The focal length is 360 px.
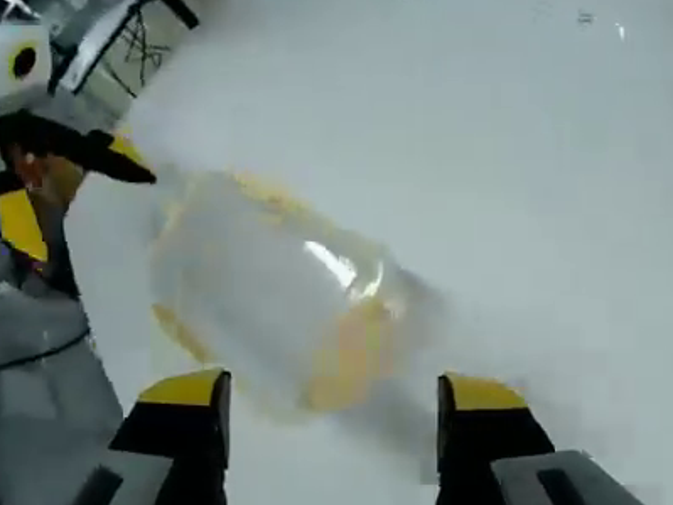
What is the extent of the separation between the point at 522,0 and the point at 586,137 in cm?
19.1

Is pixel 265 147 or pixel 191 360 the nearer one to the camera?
pixel 191 360

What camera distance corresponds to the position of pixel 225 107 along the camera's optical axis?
41.6 cm

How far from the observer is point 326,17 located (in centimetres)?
39.6

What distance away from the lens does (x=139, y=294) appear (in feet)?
1.214

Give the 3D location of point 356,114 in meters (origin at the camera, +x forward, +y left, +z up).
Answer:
(0.309, -0.019, 0.126)

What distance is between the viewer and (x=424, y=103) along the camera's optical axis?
0.280 metres

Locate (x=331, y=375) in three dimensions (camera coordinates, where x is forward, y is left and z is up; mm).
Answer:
(238, 3, -86)

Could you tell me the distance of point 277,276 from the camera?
288 millimetres

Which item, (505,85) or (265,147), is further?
(265,147)

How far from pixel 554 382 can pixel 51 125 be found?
1.275ft

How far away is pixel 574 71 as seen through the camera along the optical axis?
0.730ft

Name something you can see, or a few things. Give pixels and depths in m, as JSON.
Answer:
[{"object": "wide white tabletop", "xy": [582, 114], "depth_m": 0.211}, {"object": "container", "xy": [270, 299], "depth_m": 0.284}]

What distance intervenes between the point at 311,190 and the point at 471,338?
178 millimetres

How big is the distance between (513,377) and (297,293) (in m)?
0.167

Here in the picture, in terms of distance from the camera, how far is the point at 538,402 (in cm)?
17.2

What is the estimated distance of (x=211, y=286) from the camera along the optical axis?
0.318 m

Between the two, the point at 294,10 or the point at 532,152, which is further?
the point at 294,10
